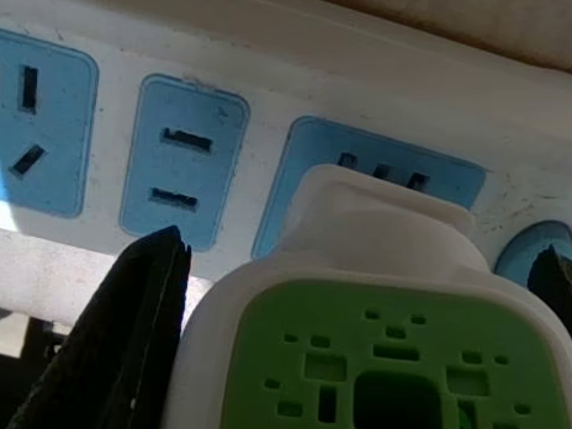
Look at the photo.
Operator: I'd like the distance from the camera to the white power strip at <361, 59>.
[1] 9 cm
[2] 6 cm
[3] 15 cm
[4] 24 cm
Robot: [3]
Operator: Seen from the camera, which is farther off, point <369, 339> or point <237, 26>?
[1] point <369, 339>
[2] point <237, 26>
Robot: [2]
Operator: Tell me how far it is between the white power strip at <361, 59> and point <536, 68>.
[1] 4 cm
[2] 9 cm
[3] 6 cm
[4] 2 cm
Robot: [1]
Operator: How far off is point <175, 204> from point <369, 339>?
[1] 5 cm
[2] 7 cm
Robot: [2]
